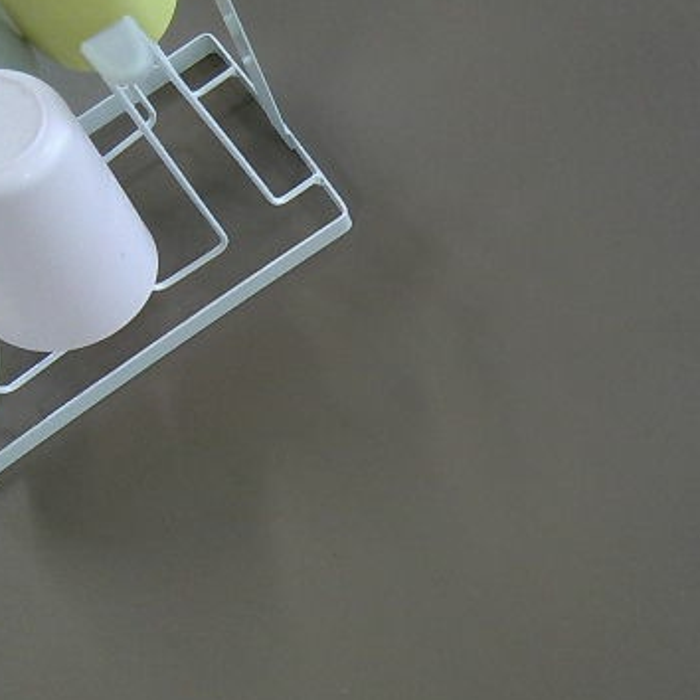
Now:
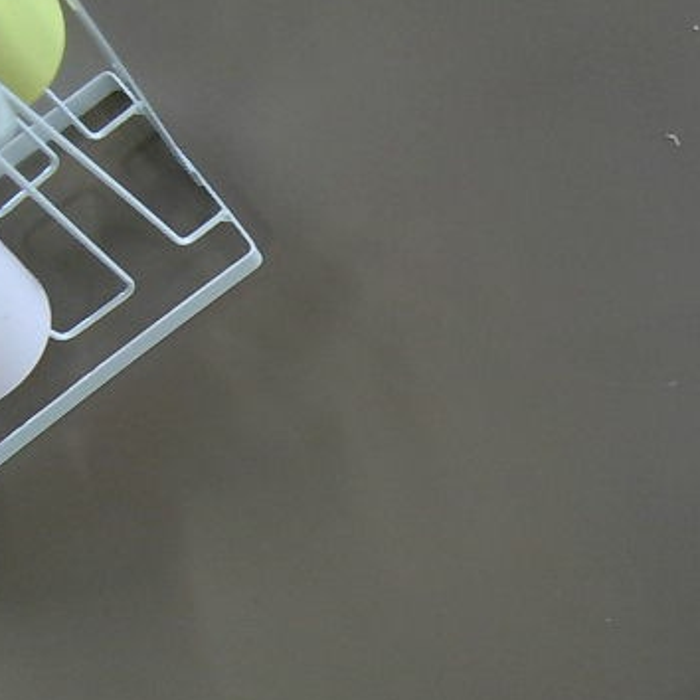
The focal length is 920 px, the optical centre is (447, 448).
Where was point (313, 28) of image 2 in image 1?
[411, 2]
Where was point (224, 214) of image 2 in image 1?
[317, 177]
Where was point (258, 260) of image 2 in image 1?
[347, 224]
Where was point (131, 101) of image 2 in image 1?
[228, 64]
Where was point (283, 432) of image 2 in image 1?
[367, 391]
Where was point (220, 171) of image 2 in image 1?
[314, 135]
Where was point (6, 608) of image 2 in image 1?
[88, 548]
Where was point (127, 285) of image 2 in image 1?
[221, 240]
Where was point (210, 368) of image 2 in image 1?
[297, 326]
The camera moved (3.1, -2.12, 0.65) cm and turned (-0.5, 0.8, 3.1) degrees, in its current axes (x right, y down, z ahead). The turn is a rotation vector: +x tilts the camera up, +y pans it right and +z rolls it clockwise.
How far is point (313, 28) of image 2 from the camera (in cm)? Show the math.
Same point in image 1: (411, 2)
Lens distortion: small
With the camera's turn undone = (411, 2) rotated by (0.5, -0.8, -3.1) degrees = (374, -5)
Parallax in x = 374 - 313 = 61 px
Pixels from centre = 374 - 447 = -73 px
Depth = (focal length · move right - pixels from centre · move ahead) / parallax = (920 · 3.1 - (-73) · 0.65) / 61 = (2852 - (-47.45)) / 61 = 2899.45 / 61 = 47.5 cm
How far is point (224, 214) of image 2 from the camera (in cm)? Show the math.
Same point in image 1: (317, 177)
Lens distortion: small
With the camera's turn undone = (317, 177) rotated by (0.5, -0.8, -3.1) degrees = (289, 175)
Parallax in x = 289 - 224 = 65 px
Pixels from centre = 289 - 447 = -158 px
Depth = (focal length · move right - pixels from centre · move ahead) / parallax = (920 · 3.1 - (-158) · 0.65) / 65 = (2852 - (-102.7)) / 65 = 2954.7 / 65 = 45.5 cm
